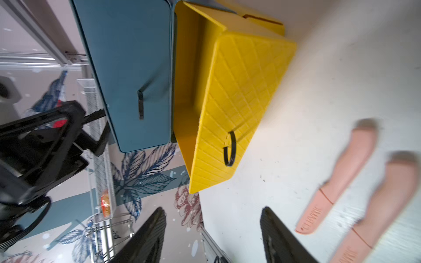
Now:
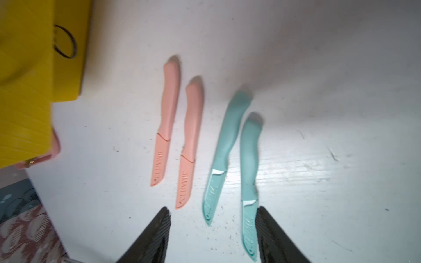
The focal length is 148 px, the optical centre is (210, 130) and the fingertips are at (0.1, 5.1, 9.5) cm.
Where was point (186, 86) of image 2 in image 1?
[386, 161]
